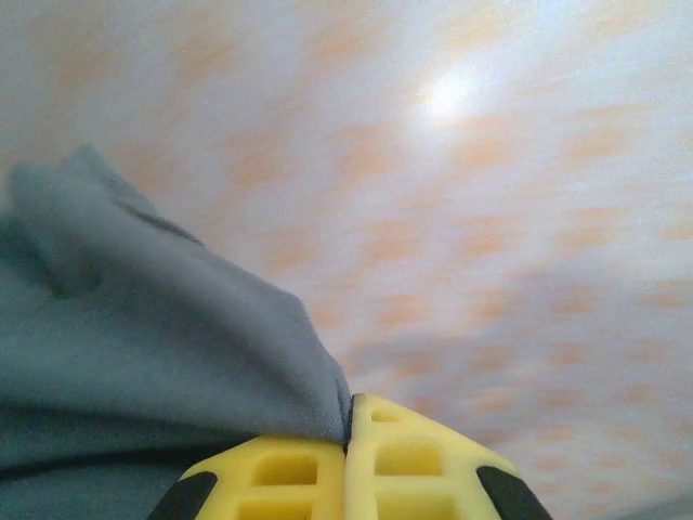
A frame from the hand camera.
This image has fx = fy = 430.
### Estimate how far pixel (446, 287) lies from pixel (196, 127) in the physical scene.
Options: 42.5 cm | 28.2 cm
28.2 cm

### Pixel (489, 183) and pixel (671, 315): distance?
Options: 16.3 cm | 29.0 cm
29.0 cm

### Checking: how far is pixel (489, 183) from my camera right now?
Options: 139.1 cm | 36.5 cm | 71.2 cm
36.5 cm

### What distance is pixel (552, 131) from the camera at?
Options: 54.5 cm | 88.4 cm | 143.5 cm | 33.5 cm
33.5 cm

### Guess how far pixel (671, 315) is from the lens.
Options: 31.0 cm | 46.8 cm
46.8 cm

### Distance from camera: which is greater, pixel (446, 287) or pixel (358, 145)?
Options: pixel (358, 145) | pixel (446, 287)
pixel (446, 287)

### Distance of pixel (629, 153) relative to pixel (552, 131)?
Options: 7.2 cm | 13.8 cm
7.2 cm

